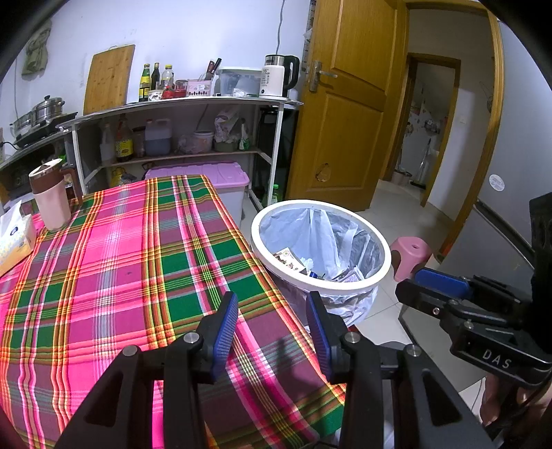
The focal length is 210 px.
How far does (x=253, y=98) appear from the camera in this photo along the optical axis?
0.78 metres

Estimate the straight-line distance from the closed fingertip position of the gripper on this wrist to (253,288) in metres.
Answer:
0.12

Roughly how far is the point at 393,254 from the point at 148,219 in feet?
3.87

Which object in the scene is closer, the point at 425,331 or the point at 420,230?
the point at 425,331

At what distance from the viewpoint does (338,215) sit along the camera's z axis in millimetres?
439

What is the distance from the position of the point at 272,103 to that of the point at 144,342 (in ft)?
3.51

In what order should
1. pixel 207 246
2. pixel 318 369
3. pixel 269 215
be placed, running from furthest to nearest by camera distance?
pixel 269 215
pixel 207 246
pixel 318 369

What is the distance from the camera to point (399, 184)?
259.8 cm

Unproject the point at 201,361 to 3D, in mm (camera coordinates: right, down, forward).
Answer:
(-25, 42, 63)

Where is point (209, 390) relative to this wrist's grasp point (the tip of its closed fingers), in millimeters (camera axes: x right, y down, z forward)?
(-57, 96, 17)

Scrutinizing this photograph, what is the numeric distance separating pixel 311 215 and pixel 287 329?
28.9cm

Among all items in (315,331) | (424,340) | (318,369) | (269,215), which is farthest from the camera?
(424,340)

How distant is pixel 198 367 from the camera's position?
0.199ft

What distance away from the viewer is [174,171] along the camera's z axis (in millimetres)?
1021

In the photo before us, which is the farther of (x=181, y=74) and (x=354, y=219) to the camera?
(x=181, y=74)

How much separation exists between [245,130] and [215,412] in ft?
4.20

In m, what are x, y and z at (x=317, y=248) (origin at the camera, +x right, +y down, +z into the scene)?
(0.100, 0.016, 0.473)

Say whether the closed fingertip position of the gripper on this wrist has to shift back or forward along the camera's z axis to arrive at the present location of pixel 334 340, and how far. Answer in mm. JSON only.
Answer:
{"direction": "back", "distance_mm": 53}

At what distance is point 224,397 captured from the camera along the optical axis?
145mm

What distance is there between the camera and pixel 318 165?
46.85 inches

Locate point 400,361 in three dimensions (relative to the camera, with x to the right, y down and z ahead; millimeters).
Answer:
(50, 47, 63)

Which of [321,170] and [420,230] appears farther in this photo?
[420,230]

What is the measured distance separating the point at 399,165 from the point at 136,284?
333.9 cm

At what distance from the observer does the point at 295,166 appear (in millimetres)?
1133

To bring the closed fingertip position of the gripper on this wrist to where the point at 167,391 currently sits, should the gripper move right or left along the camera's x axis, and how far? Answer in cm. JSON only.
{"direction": "left", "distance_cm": 3.1}

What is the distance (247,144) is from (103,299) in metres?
1.21

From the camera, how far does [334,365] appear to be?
0.220ft
